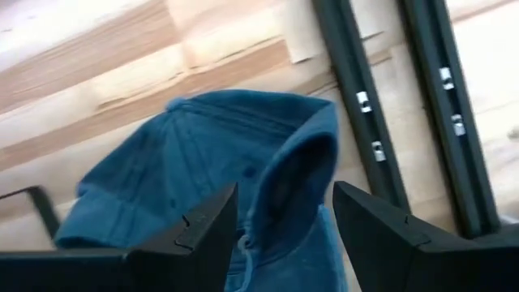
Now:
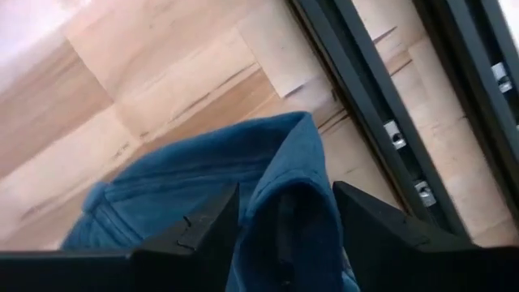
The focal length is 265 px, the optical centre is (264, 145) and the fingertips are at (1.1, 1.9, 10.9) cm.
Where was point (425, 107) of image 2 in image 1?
[395, 94]
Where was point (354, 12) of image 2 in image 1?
[350, 13]
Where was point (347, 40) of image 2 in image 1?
[343, 31]
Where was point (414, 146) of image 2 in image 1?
[376, 114]
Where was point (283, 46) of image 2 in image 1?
[302, 28]
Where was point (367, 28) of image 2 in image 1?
[362, 29]
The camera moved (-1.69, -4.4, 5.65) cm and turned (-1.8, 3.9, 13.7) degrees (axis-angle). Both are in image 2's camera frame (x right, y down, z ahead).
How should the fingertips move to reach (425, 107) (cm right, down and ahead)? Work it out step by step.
Match in image 1: (395, 94)
Lens distortion: small
With the camera's turn undone = (395, 94) rotated by (1.8, -3.9, -13.7) degrees = (358, 60)
Parallax in x = 358 − 425 = -67 px
Pixels from centre = 358 − 264 = 94 px
Depth = (focal length × move right − pixels from centre × move ahead) / parallax = (265 × (-1.69) − 94 × 5.65) / (-67) = (-447.85 − 531.1) / (-67) = -978.95 / (-67) = 14.6 cm
Right of the camera = (x − centre x) × depth / focal length = (425 − 264) × 14.6 / 265 = 8.9 cm
Down from the camera = (y − centre y) × depth / focal length = (107 − 145) × 14.6 / 265 = -2.1 cm
Offset = (right, down, depth) − fingertips = (8.9, -2.1, 14.6) − (1.1, 1.9, 10.9) = (7.8, -4.0, 3.7) cm
Would closing now pinch that exact spot? no
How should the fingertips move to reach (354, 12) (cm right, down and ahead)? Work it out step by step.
Match in image 1: (350, 13)
Lens distortion: small
With the camera's turn undone = (350, 13) rotated by (1.8, -3.9, -13.7) degrees = (297, -10)
Parallax in x = 297 − 354 = -57 px
Pixels from centre = 297 − 264 = 33 px
Depth = (focal length × move right − pixels from centre × move ahead) / parallax = (265 × (-1.69) − 33 × 5.65) / (-57) = (-447.85 − 186.45) / (-57) = -634.3 / (-57) = 11.1 cm
Right of the camera = (x − centre x) × depth / focal length = (354 − 264) × 11.1 / 265 = 3.8 cm
Down from the camera = (y − centre y) × depth / focal length = (12 − 145) × 11.1 / 265 = -5.6 cm
Offset = (right, down, depth) − fingertips = (3.8, -5.6, 11.1) − (1.1, 1.9, 10.9) = (2.7, -7.5, 0.2) cm
Would closing now pinch that exact spot? no
